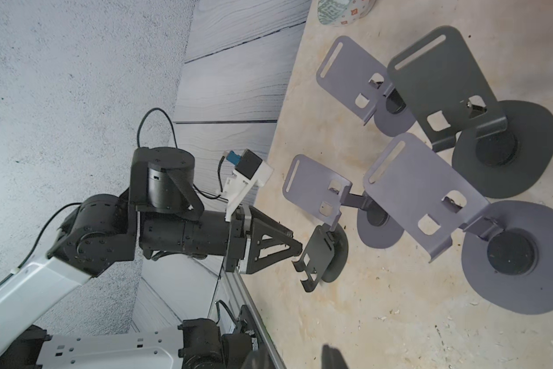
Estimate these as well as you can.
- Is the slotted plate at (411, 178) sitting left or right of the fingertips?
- Right.
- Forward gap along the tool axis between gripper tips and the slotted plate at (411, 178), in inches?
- 5.7 in.
